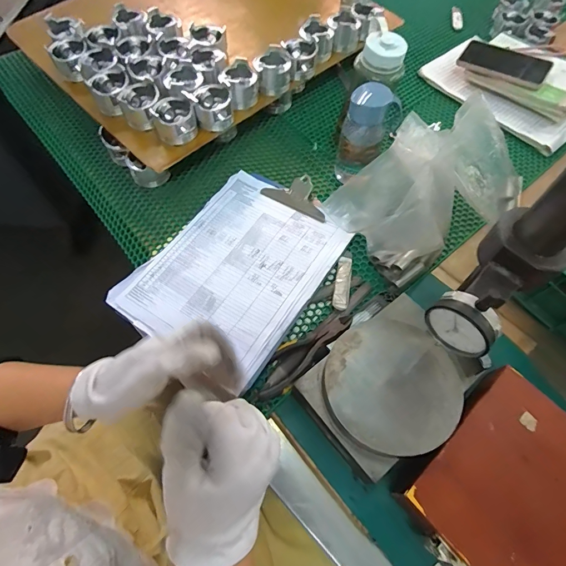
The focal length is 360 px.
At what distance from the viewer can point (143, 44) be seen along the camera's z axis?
0.64m

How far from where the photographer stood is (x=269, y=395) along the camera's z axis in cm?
44.0

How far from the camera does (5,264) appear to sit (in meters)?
1.29

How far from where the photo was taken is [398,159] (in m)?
0.41

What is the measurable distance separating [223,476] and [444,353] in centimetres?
28.9

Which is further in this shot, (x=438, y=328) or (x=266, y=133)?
(x=266, y=133)

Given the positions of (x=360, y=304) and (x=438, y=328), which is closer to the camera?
(x=438, y=328)

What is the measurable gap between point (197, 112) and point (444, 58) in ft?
1.88

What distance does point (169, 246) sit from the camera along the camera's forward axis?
552 mm

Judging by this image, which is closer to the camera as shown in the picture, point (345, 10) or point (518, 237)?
point (518, 237)

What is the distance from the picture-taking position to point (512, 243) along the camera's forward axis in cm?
31.1

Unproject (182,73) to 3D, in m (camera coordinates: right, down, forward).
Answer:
(-0.171, -0.356, 0.615)

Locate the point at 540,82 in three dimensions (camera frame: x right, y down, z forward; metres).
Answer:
(0.493, -0.385, 0.692)

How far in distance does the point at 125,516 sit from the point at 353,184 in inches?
17.79

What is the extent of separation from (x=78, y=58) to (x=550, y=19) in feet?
3.32

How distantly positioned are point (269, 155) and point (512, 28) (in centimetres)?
66.7

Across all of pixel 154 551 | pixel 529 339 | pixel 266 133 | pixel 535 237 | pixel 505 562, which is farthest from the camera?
pixel 266 133

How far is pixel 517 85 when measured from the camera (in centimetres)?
70.6

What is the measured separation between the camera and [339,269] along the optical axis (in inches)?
21.15

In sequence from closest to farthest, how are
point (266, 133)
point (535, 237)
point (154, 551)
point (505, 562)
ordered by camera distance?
point (535, 237)
point (505, 562)
point (154, 551)
point (266, 133)

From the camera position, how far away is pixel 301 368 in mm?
452

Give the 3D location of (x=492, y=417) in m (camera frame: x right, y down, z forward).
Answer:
(0.231, 0.148, 0.398)

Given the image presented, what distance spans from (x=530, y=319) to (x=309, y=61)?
561 mm
